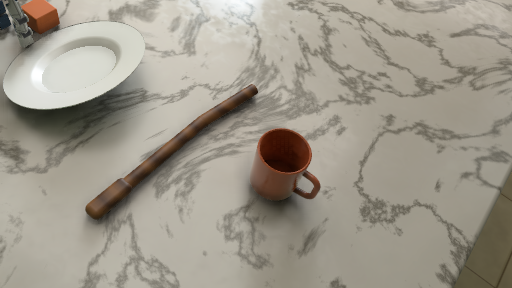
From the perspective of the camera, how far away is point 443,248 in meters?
0.789

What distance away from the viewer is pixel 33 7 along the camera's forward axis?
88.6cm

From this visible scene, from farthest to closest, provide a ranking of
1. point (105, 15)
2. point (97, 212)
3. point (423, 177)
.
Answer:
point (105, 15), point (423, 177), point (97, 212)

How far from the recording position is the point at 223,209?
0.758m

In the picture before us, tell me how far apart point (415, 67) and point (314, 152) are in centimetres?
37.0

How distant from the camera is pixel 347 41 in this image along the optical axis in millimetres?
1053

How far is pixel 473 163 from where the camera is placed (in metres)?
0.910

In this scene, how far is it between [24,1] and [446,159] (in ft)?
3.033

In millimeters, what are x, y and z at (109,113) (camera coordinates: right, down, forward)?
(-267, -56, 826)

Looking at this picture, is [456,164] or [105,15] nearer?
[456,164]

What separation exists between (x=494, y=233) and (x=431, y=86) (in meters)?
1.073

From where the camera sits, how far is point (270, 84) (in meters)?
0.935

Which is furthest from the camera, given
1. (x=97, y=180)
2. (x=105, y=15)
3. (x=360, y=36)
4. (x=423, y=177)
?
(x=360, y=36)

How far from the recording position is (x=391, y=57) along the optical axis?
1048mm

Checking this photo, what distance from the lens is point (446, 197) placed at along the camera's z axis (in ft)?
2.793

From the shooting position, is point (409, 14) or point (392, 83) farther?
point (409, 14)

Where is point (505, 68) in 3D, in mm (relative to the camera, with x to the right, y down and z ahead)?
(604, -183, 1098)

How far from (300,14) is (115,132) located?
532 mm

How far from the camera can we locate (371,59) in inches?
40.64

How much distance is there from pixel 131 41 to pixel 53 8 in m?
0.185

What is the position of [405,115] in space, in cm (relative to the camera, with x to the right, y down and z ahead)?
(31.4, -6.0, 95.2)

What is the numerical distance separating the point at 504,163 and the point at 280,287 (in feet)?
1.807

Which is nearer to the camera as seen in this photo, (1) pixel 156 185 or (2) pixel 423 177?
(1) pixel 156 185
